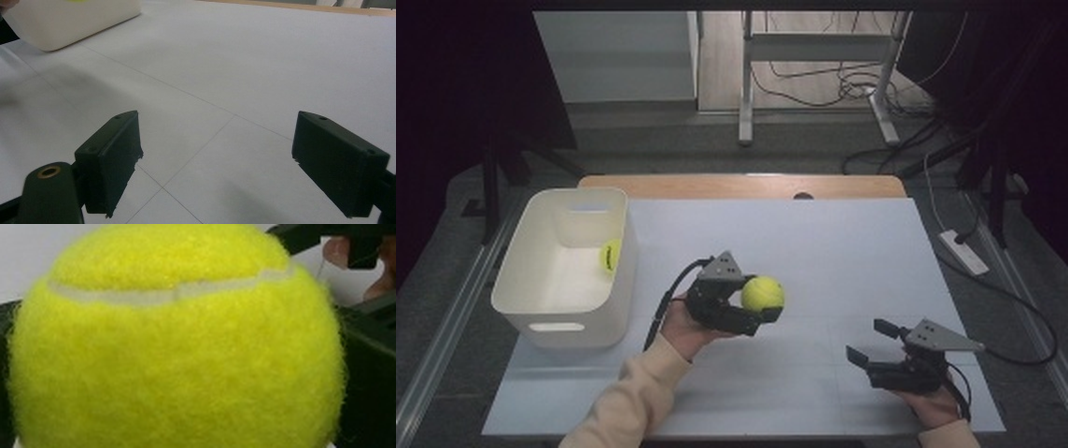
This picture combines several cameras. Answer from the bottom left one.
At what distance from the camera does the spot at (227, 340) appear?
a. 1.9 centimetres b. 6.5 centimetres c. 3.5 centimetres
b.
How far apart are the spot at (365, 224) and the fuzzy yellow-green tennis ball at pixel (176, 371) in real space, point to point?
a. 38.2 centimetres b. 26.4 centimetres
b.
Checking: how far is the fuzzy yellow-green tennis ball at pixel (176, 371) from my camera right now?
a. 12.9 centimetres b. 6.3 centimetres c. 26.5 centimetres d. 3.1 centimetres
b.
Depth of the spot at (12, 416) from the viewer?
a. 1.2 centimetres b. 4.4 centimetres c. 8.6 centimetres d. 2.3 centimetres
c.
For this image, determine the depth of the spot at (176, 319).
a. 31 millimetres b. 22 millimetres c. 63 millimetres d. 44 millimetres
c.
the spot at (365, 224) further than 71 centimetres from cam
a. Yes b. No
b.
